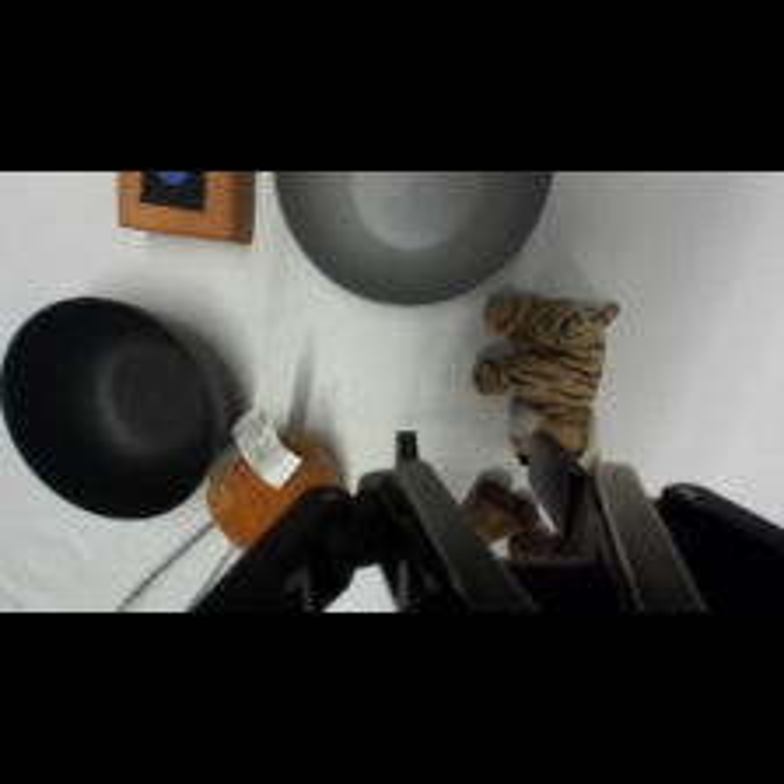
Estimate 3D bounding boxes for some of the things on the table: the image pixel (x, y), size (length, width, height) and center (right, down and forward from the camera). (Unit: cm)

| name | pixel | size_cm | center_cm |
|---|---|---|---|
| tiger plush toy | [558, 365] | [10.3, 8.9, 5.1] | [10.9, -2.2, 31.8] |

